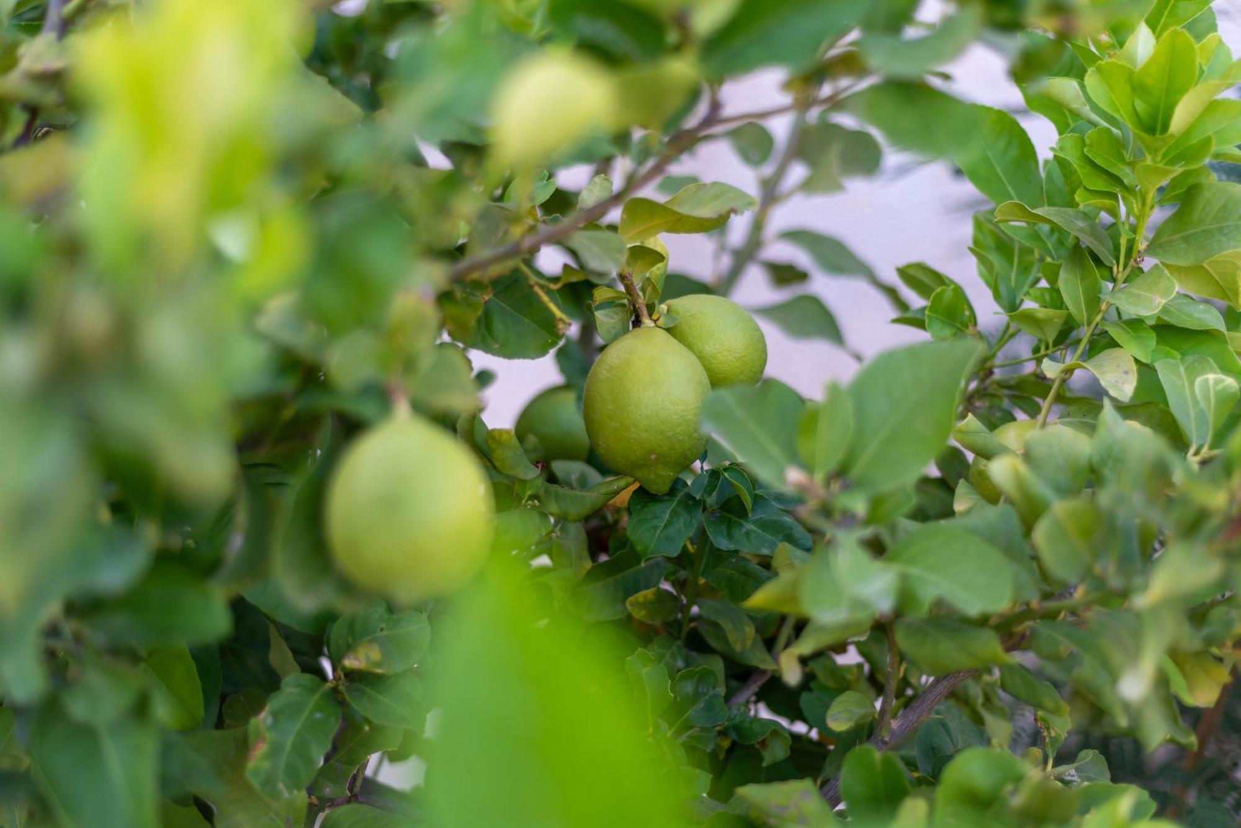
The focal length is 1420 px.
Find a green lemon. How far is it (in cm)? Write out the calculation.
Location: (408, 511)
Endpoints: (396, 419), (421, 600)
Size in the image = √((421 − 396)² + (600 − 419)²) = 183 px
Real size ≈ 6.1 cm
Distance from the camera = focal length × real size / size in the image = 1420 × 6.1 / 183 = 47.3 cm
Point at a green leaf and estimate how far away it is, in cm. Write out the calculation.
Location: (895, 415)
Endpoints: (857, 485), (949, 341)
Size in the image = √((949 − 857)² + (485 − 341)²) = 171 px
Real size ≈ 6.9 cm
Distance from the camera = focal length × real size / size in the image = 1420 × 6.9 / 171 = 57.3 cm
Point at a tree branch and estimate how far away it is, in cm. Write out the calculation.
Location: (906, 722)
Endpoints: (823, 797), (975, 670)
Size in the image = √((975 − 823)² + (797 − 670)²) = 198 px
Real size ≈ 10.1 cm
Distance from the camera = focal length × real size / size in the image = 1420 × 10.1 / 198 = 72.4 cm
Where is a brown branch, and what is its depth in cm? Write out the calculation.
Location: (592, 209)
Endpoints: (453, 276), (718, 105)
Size in the image = √((718 − 453)² + (276 − 105)²) = 315 px
Real size ≈ 12.4 cm
Distance from the camera = focal length × real size / size in the image = 1420 × 12.4 / 315 = 55.9 cm
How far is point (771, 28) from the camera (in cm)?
51.3
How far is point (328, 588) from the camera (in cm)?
52.7
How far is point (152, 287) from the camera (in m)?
0.431
